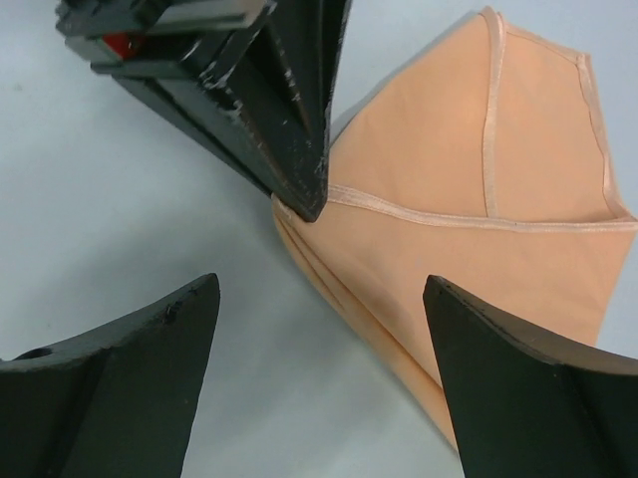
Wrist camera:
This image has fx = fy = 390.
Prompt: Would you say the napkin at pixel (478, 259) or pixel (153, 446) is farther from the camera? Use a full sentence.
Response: Between the napkin at pixel (478, 259) and pixel (153, 446), the one lying at greater depth is the napkin at pixel (478, 259).

